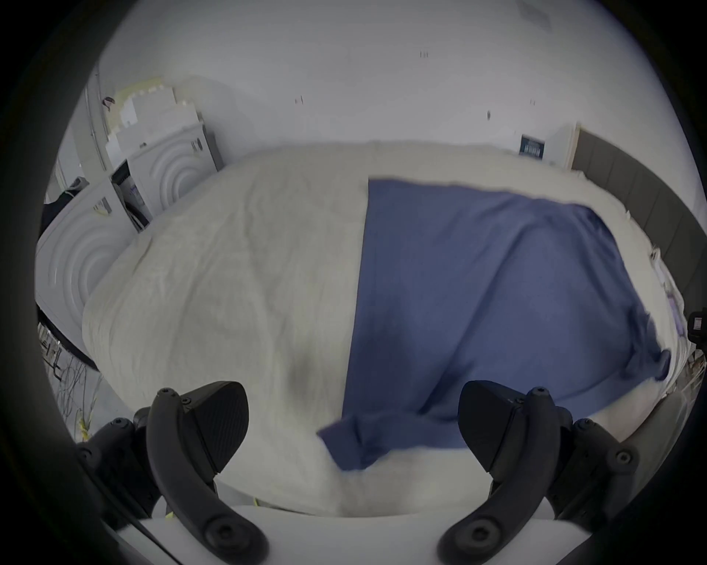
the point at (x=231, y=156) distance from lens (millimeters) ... 1042
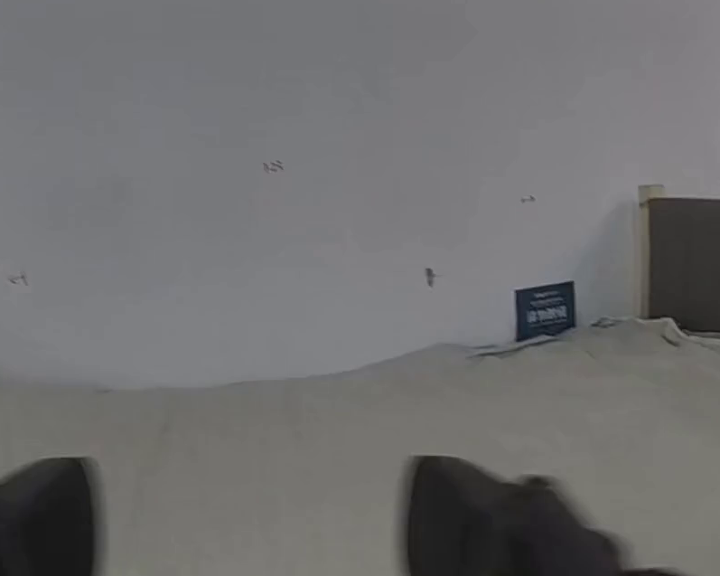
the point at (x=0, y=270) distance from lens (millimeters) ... 1011
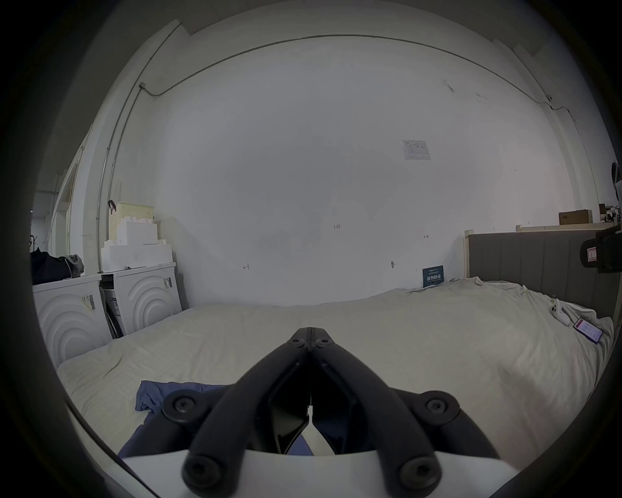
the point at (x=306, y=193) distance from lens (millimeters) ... 1157
